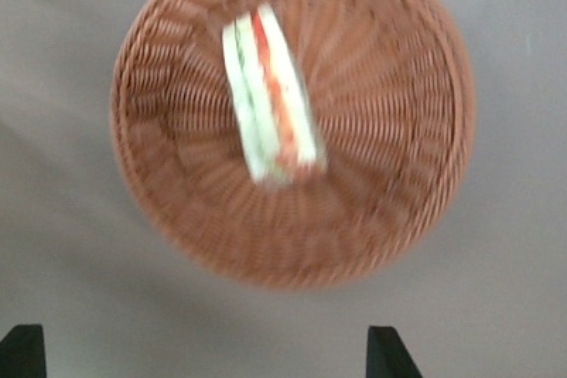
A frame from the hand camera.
[request] The sandwich located at (272,94): lateral and vertical shift needed to align the TCP? (Unit: mm) Digits only. Count left and up as positive.
[reply] [-29, 58]
[request] What is the depth value of the basket located at (395,179)? (Unit: mm) Digits only.
[reply] 484
[request] Where does the basket located at (395,179) sit laterally compared with the fingertips? (Unit: mm) Digits only. Use signs: + is left.
[reply] -141
[request] What's the approach distance from the fingertips to the sandwich located at (272,94)? (Unit: mm) Digits only.
[reply] 247
